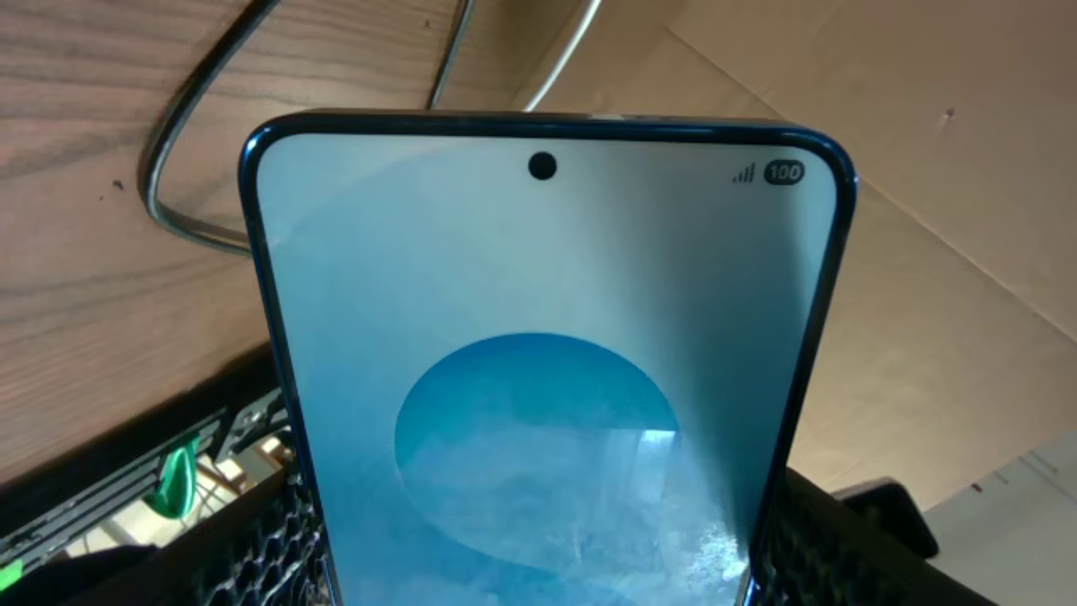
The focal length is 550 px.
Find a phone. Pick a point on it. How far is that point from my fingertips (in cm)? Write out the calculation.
Where the fingertips would meet: pixel (536, 497), depth ~ 9.5 cm
Phone: pixel (547, 276), depth ~ 7.1 cm
Ahead = object depth - fingertip depth = 7.1 - 9.5 = -2.4 cm
Right of the fingertips ~ 0.2 cm
Down from the fingertips ~ -3.7 cm
Total distance = sqrt(ahead**2 + right**2 + down**2) = sqrt((-2.4)**2 + 0.2**2 + (-3.7)**2) = 4.4 cm
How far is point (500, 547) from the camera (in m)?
0.089
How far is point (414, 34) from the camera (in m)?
0.281
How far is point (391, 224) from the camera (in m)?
0.068
